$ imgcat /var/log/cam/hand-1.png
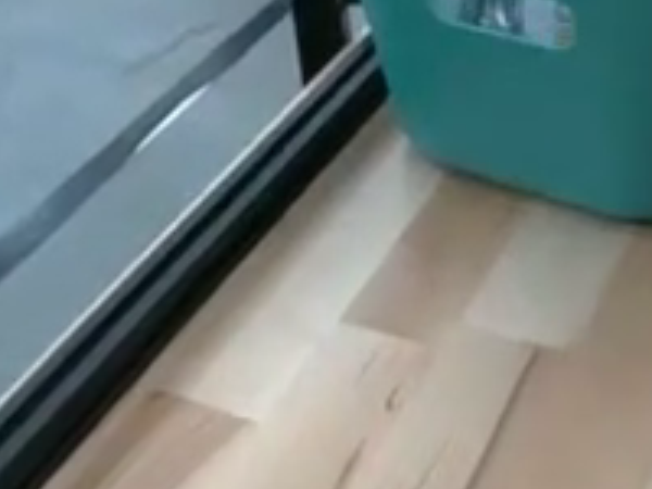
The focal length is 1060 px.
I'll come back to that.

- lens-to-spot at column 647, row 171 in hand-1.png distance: 39.1 cm
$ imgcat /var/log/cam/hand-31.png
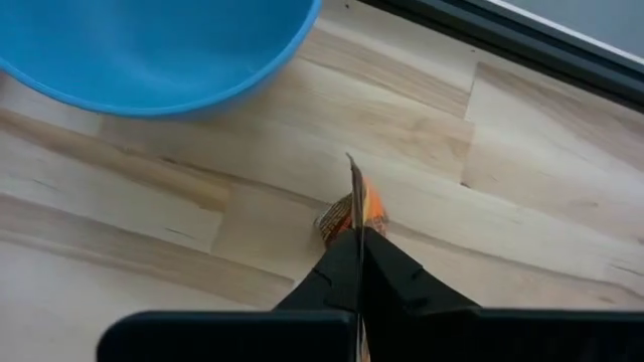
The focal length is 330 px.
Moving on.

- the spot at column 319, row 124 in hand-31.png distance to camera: 20.5 cm
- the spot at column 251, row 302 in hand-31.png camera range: 19.1 cm
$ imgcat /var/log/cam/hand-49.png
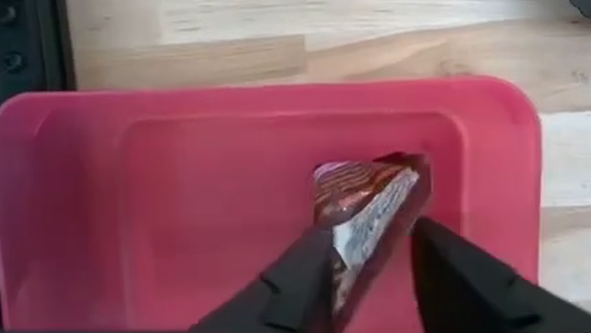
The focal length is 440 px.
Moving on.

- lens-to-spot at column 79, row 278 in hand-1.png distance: 187.7 cm
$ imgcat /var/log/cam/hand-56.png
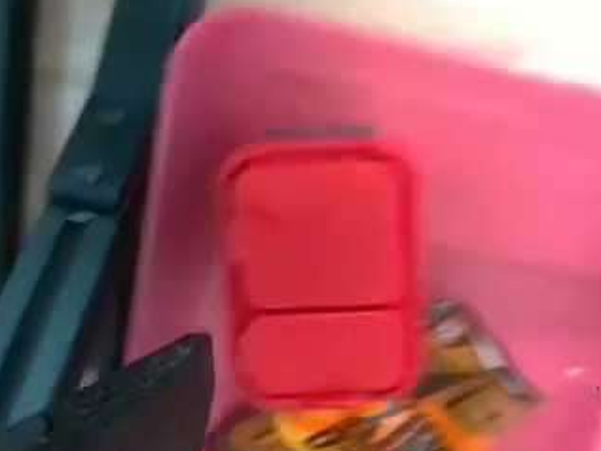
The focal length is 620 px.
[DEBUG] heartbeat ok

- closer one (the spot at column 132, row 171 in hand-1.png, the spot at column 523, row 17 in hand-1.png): the spot at column 523, row 17 in hand-1.png
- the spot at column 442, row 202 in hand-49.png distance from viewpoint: 20.5 cm
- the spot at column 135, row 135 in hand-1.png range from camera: 219.9 cm
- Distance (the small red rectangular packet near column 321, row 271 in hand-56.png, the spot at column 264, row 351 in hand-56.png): 2.5 cm
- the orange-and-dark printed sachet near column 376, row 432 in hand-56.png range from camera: 22.6 cm
